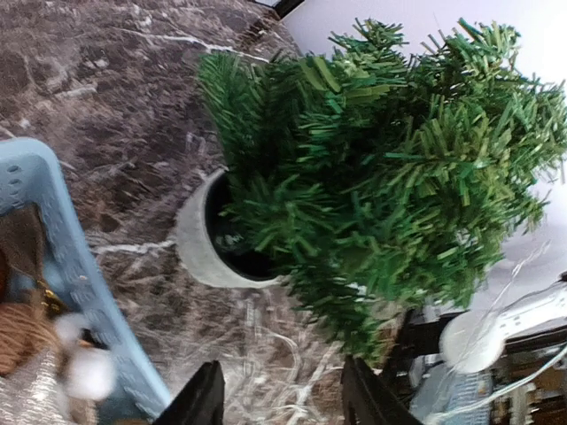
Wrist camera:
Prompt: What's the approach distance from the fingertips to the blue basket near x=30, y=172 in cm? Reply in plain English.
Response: 6.8 cm from the fingertips.

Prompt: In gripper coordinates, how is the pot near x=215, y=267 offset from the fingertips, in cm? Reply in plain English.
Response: The gripper should go 4.7 cm left, 3.7 cm down and 12.0 cm forward.

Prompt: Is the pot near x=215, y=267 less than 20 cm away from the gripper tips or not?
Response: Yes.

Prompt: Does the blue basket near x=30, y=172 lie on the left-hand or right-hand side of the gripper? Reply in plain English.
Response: My answer: left.

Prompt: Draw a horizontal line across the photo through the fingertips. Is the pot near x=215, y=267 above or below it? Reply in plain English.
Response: In the photo, the pot near x=215, y=267 is above the fingertips.

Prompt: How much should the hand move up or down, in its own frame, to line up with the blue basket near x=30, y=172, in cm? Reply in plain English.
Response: Go 5.4 cm up.

